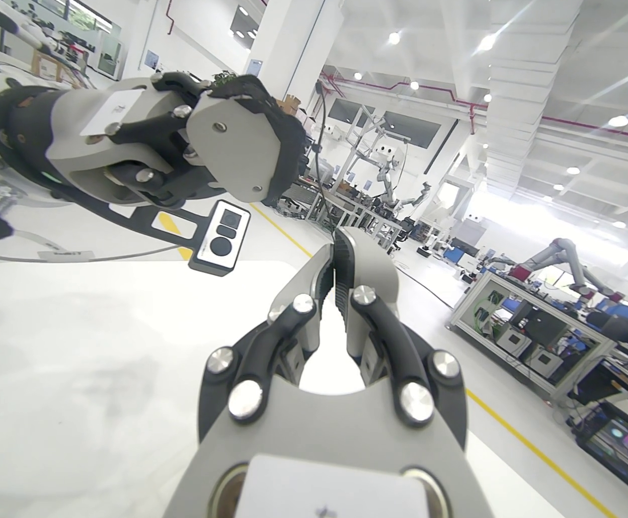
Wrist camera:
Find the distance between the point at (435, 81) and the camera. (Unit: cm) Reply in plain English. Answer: The point at (435, 81) sits 452.7 cm from the camera.
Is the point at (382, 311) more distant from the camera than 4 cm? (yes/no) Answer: Yes.
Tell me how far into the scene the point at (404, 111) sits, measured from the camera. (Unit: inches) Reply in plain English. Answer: The point at (404, 111) is at a depth of 231.0 in.
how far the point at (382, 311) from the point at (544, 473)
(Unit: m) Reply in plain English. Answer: The estimated distance from the point at (544, 473) to the point at (382, 311) is 2.379 m.
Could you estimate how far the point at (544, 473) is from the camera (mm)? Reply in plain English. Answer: The range from the camera to the point at (544, 473) is 1403 mm.
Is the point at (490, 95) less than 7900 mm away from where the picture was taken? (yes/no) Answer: Yes.
